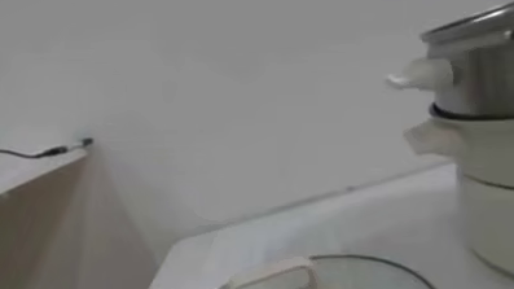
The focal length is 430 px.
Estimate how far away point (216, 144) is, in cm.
72.4
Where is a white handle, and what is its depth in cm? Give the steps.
Pixel: (426, 74)
Edges: (392, 74), (453, 74)
Size in pixels = 453 - 392 = 61 px
Physical size ~ 5.0 cm
Depth = focal length * physical size / size in pixels = 430 * 5.0 / 61 = 35.2 cm
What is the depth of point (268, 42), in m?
0.669
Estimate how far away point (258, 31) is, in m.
0.666
